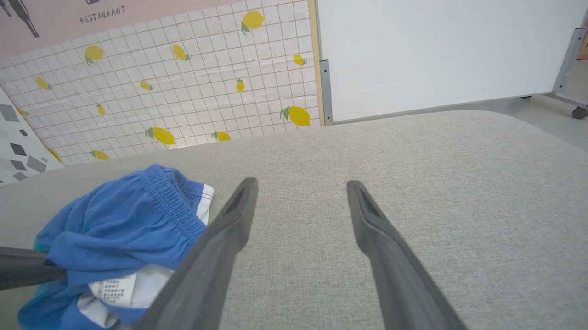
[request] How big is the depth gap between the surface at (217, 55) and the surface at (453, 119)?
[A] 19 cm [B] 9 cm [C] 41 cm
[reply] [C] 41 cm
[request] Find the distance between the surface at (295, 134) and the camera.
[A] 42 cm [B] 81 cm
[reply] [A] 42 cm
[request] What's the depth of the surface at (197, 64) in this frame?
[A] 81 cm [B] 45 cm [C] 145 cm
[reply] [A] 81 cm
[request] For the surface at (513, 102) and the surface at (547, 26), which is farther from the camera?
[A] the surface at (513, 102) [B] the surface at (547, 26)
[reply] [A] the surface at (513, 102)
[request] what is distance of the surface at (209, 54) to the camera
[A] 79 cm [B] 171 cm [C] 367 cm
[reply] [A] 79 cm
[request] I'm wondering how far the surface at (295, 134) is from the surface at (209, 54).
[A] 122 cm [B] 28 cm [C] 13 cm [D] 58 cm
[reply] [D] 58 cm
